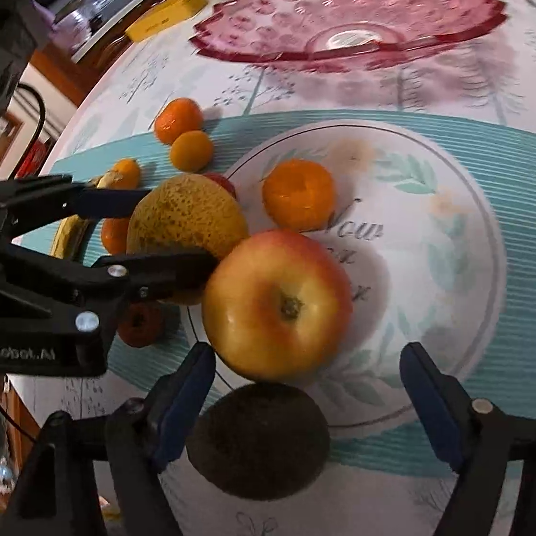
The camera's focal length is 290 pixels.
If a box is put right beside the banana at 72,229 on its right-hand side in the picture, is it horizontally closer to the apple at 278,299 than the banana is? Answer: yes
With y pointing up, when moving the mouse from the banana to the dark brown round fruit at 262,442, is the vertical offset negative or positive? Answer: negative
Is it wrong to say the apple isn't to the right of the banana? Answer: yes
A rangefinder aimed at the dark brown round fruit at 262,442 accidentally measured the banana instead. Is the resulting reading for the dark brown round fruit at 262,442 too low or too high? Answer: too high
